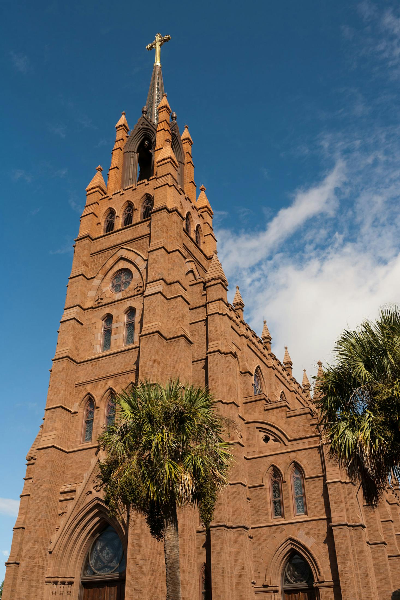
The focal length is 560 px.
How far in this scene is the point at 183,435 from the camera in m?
15.9

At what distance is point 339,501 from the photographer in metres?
21.3

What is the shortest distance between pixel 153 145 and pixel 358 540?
92.9 ft

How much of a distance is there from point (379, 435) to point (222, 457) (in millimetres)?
4932

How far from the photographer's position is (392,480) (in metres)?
14.7

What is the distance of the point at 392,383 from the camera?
13.7 m

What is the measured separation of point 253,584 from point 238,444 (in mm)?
5435

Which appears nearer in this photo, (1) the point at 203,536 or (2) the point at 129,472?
(2) the point at 129,472

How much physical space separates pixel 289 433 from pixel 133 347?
825cm

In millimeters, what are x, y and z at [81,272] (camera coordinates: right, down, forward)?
(-6589, -1539, 30953)

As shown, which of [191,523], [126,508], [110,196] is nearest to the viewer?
[126,508]

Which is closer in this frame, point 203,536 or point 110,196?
point 203,536

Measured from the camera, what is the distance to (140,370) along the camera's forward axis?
24.4 meters

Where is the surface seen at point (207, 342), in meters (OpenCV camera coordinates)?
(0.34, 2.03, 26.42)

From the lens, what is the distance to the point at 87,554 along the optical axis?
2320 centimetres

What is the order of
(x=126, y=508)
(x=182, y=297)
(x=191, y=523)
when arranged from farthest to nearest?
(x=182, y=297) > (x=191, y=523) > (x=126, y=508)

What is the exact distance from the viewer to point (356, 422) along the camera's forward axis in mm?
13953

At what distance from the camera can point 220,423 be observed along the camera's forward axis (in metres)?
17.6

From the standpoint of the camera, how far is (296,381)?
4006 cm

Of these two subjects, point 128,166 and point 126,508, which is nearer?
point 126,508

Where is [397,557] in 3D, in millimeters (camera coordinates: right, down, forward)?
(9592, 12509, 27062)

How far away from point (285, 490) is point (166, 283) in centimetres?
1103

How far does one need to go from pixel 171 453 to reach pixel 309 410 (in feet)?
34.3
